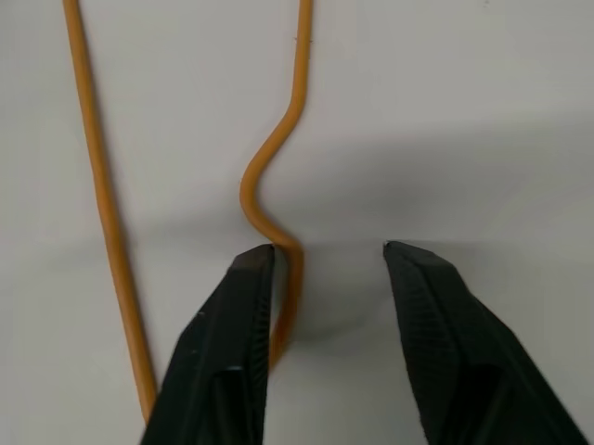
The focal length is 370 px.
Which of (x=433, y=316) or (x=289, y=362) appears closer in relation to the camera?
(x=433, y=316)

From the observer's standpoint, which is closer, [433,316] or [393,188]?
[433,316]

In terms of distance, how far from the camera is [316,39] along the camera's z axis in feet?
0.362

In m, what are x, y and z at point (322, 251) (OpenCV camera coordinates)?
(0.008, 0.008, 0.100)

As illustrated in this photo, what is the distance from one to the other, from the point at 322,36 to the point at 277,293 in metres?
0.078

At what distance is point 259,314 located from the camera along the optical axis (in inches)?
2.76

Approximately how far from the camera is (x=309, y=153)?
0.104 m

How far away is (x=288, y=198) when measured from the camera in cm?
10.2

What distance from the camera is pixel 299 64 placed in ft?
0.349

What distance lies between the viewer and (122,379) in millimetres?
99

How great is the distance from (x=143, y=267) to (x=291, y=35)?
0.082 meters

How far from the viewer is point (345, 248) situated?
0.328 ft

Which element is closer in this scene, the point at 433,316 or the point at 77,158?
the point at 433,316

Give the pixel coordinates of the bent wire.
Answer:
[277, 237]

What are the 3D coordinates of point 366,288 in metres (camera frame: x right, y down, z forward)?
(0.019, 0.018, 0.098)

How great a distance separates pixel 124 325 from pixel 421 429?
79 millimetres

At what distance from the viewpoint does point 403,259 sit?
84 millimetres

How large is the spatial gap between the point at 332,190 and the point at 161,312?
59 millimetres
